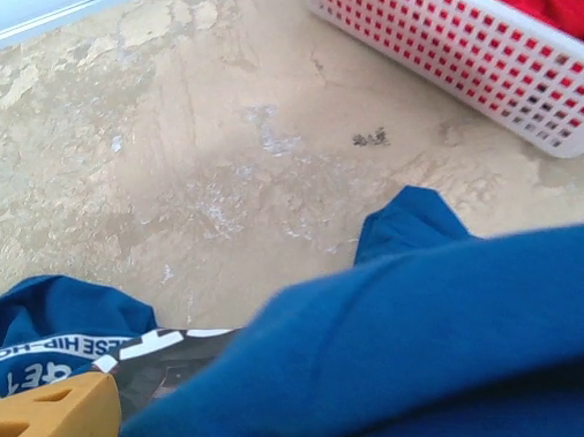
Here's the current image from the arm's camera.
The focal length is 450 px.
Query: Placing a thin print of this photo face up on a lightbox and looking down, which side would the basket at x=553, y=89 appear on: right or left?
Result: Right
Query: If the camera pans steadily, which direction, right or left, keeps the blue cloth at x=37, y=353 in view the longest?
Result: Left
